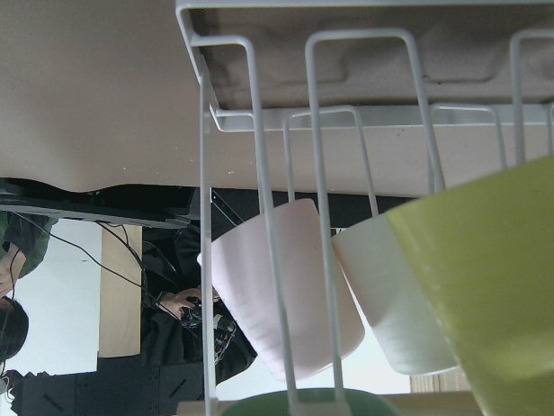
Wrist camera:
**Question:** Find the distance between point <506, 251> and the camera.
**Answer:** About 119 mm.

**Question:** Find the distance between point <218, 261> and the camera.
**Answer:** About 220 mm.

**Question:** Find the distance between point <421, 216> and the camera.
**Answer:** About 132 mm.

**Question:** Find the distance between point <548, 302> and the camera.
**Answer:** About 117 mm.

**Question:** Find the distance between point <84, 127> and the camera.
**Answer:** About 301 mm.

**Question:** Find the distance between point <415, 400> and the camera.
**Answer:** About 182 mm.

